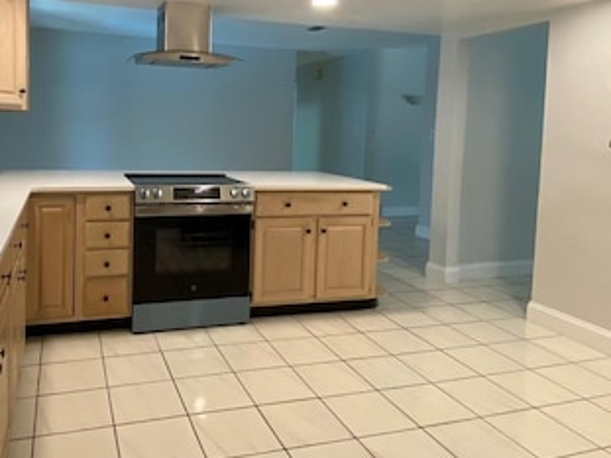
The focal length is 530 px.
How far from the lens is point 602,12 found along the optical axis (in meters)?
3.27

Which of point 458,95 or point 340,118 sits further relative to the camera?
point 340,118

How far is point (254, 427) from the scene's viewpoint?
233cm

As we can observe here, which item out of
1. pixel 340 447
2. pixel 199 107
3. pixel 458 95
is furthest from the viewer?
pixel 199 107

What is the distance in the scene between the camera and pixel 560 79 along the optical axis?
3557 millimetres

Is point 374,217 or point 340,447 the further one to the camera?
point 374,217

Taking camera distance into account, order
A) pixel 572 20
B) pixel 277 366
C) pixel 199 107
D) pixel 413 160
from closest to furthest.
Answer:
pixel 277 366 < pixel 572 20 < pixel 199 107 < pixel 413 160

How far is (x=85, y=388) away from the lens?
2.48 m

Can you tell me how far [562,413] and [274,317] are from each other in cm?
163

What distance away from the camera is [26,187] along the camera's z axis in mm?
2696

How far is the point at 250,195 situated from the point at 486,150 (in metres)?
2.40

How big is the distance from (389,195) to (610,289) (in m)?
4.54

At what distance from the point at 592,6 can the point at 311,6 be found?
64.6 inches

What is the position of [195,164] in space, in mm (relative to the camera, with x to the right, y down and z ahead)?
(-1251, -735, 5711)

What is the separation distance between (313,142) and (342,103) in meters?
1.02

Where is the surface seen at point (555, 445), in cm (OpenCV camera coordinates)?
(97, 85, 249)

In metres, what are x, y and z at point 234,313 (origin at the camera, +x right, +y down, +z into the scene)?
(-0.48, 0.51, 3.41)

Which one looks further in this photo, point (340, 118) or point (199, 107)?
point (340, 118)

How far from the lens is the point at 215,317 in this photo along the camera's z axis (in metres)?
3.35

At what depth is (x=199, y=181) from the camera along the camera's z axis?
3316mm

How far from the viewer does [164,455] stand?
81.7 inches

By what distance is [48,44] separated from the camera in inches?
184

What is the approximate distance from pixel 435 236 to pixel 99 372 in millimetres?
3143
